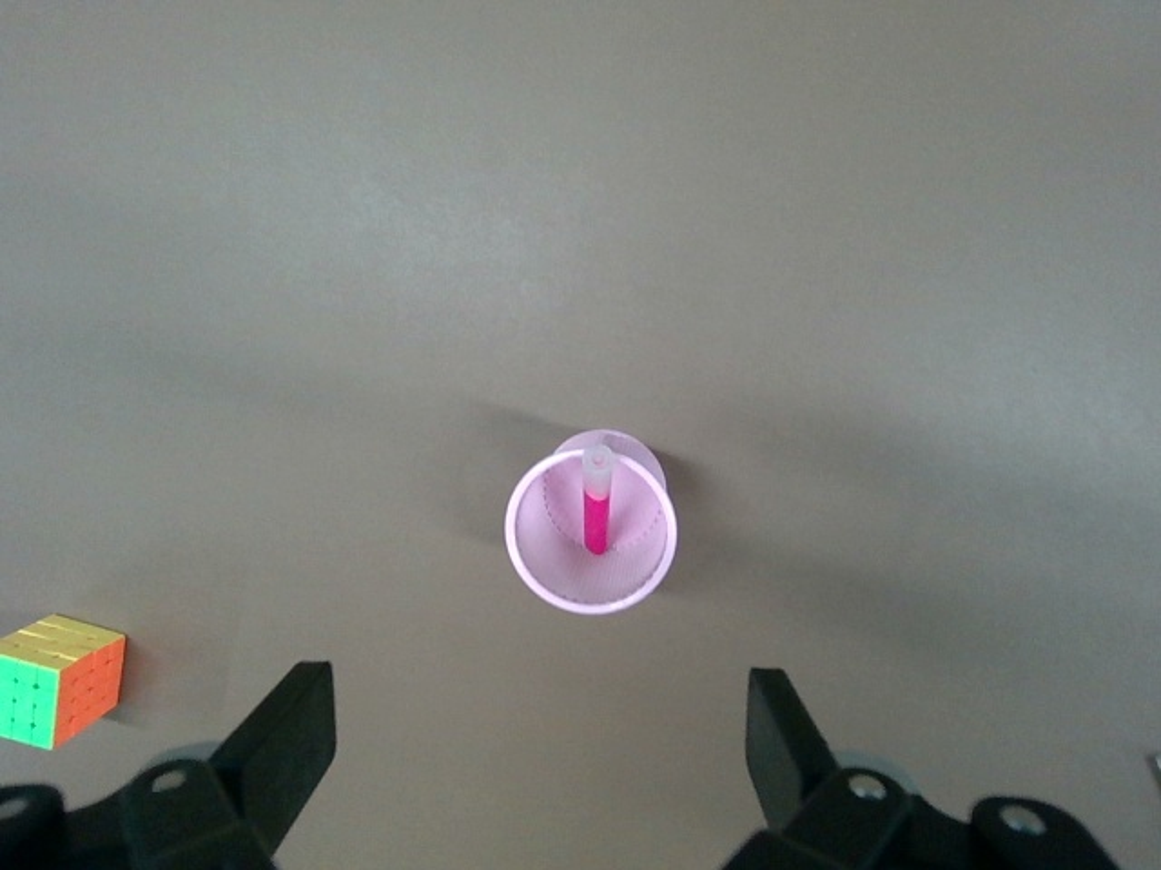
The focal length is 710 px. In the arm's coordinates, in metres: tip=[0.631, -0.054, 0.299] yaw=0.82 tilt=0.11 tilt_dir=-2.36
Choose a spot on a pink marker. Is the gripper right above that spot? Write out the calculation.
Pink marker: pixel (599, 461)
Where the gripper would land: (621, 500)
Gap right in the image ≈ -0.003 m
Gap up in the image ≈ 0.037 m
Image right, in the arm's axes = (cos(yaw), sin(yaw)) = (cos(0.82), sin(0.82)) = (0.682, 0.731)
Image up, in the arm's axes = (-sin(yaw), cos(yaw)) = (-0.731, 0.682)
Move = gap right * image right + gap up * image up = -0.003 * (0.682, 0.731) + 0.037 * (-0.731, 0.682) = (-0.029, 0.023) m
Goal = tip + move = (0.631, -0.054) + (-0.029, 0.023) = (0.602, -0.031) m
Distance to move = sqrt((-0.029)^2 + 0.023^2) = 0.037 m
Lined up (within 0.02 m)? 0.037 >= 0.02, so no
